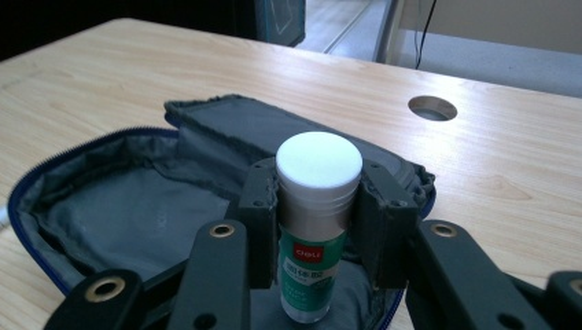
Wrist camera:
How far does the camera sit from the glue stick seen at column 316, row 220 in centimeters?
8.8 cm

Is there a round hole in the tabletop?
Yes, there is a round hole in the table.

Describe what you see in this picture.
A dark gripper holds a white-capped deli glue stick with a green label over an open grey zippered pouch on a light wooden table.

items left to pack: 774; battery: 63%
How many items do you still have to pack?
774 items

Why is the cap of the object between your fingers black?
It's white, not black.

